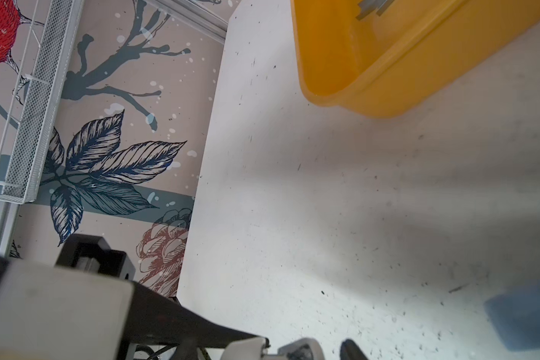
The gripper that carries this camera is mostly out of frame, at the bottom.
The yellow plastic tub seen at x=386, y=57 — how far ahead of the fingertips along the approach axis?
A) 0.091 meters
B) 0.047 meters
A
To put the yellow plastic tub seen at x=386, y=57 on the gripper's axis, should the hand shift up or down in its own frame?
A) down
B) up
B
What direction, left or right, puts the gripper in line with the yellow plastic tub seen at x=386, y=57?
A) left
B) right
B
